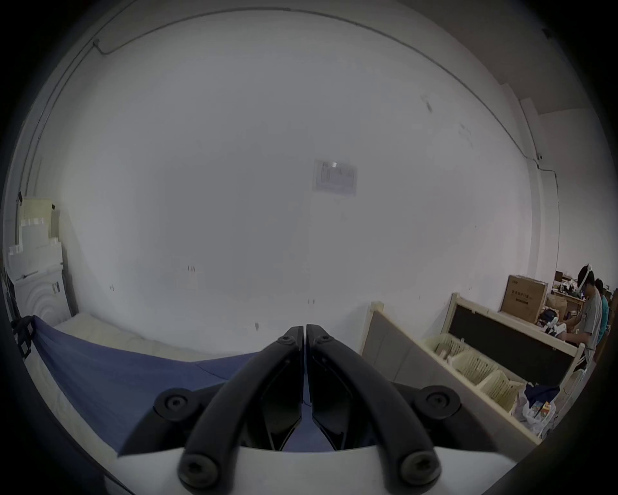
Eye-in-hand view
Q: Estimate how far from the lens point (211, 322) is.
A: Point (211, 322) sits about 80.0 centimetres away.
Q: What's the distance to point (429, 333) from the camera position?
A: I'd estimate 111.0 centimetres.
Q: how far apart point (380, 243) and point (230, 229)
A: Best guess: 75.5 centimetres.
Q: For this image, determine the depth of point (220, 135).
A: The depth is 71.6 centimetres.
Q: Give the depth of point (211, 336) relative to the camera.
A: Somewhere near 80.5 centimetres.
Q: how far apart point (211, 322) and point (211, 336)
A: They're about 8.9 centimetres apart.
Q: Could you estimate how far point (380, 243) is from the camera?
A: It's 92.7 centimetres away.
